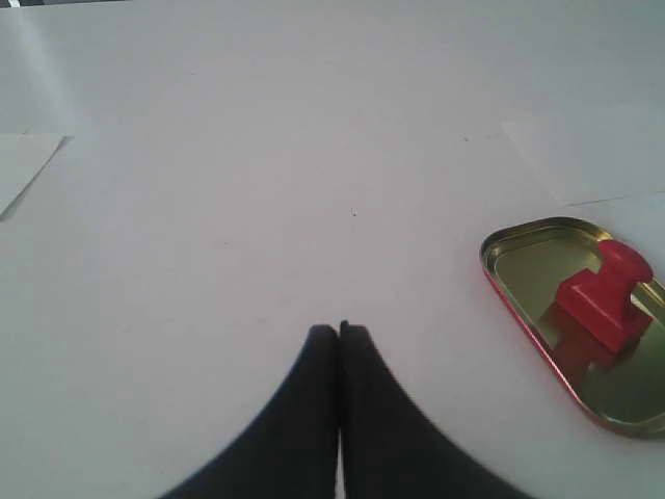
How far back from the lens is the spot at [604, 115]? 42.1 centimetres
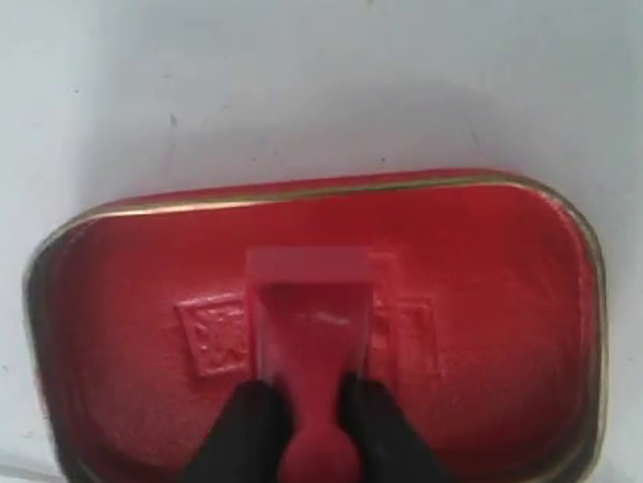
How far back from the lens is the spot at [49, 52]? 17.9 centimetres
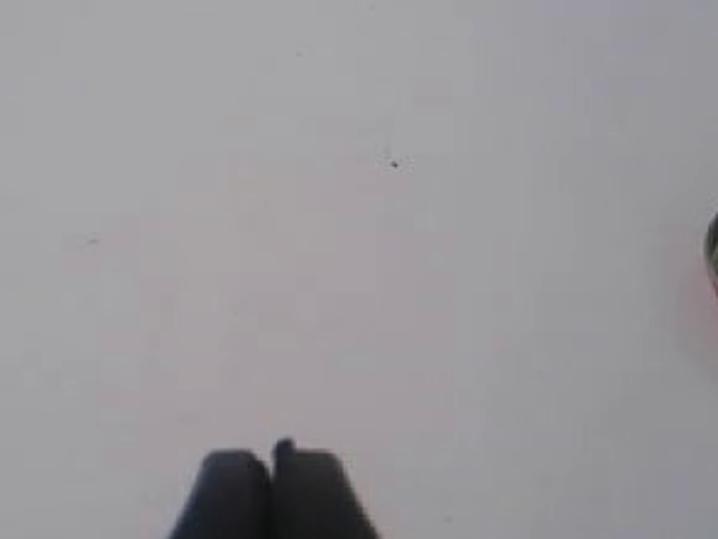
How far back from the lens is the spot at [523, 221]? 32.4 centimetres
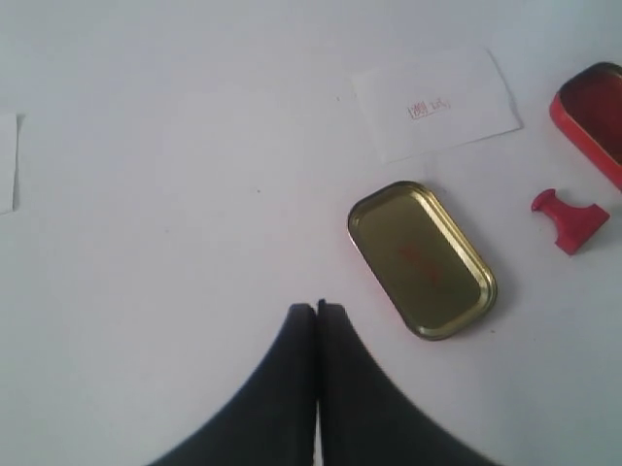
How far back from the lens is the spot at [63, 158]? 46.2 centimetres
